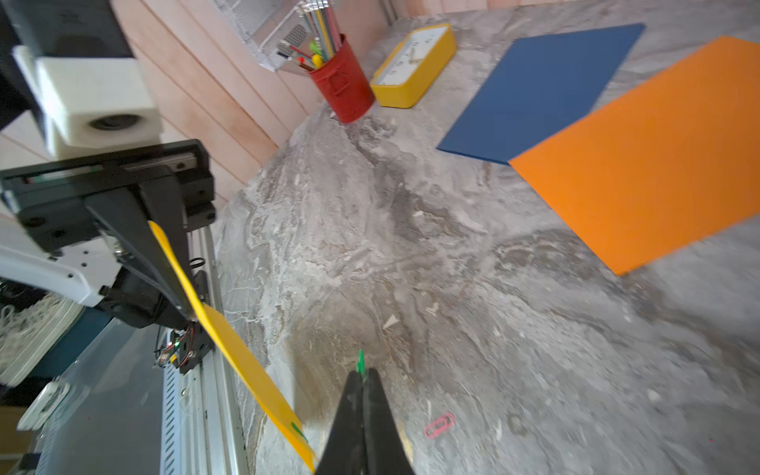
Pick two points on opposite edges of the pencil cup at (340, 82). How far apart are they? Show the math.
Real size ~ 8.6 cm
Endpoints: (322, 94), (361, 69)
Apparent size = sqrt((361 - 322)**2 + (94 - 69)**2) = 46 px
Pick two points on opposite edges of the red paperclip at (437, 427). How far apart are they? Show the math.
Real size ~ 2.9 cm
Endpoints: (425, 435), (454, 416)
Apparent size = sqrt((454 - 425)**2 + (435 - 416)**2) = 35 px
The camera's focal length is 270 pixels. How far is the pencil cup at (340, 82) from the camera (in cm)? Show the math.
Depth = focal length * real size / apparent size = 270 * 8.6 / 46 = 50.5 cm
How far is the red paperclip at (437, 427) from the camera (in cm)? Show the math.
Depth = focal length * real size / apparent size = 270 * 2.9 / 35 = 22.4 cm
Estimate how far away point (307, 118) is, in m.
0.681
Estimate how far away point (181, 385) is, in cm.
42.9
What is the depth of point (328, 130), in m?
0.590
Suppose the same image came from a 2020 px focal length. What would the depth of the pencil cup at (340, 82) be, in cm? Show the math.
Depth = focal length * real size / apparent size = 2020 * 8.6 / 46 = 377.7 cm
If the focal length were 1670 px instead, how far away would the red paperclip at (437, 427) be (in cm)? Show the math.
Depth = focal length * real size / apparent size = 1670 * 2.9 / 35 = 138.4 cm
